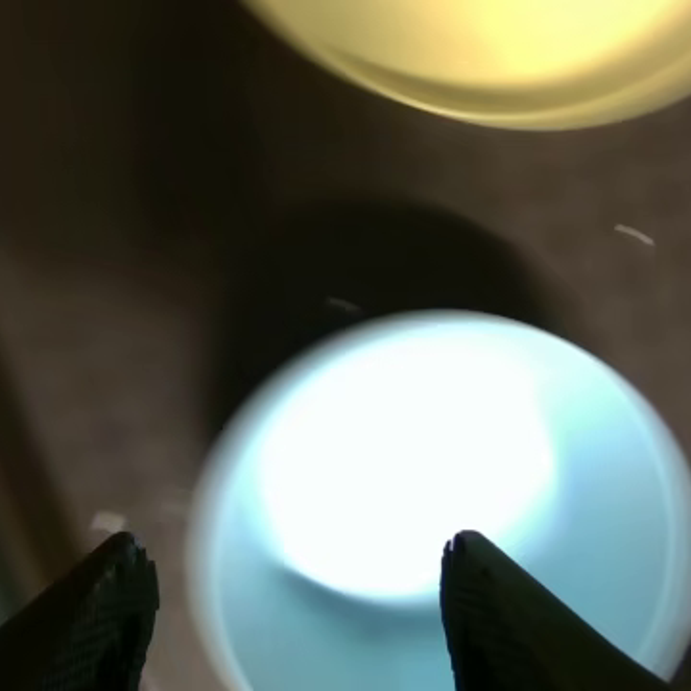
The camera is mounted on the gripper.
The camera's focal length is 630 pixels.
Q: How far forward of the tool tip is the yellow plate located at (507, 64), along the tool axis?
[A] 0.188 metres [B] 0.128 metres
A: B
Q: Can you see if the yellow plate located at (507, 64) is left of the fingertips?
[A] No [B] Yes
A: A
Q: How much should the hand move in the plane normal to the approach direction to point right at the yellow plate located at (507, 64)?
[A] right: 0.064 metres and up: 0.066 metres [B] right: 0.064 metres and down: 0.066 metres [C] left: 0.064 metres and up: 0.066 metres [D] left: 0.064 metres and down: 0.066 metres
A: A
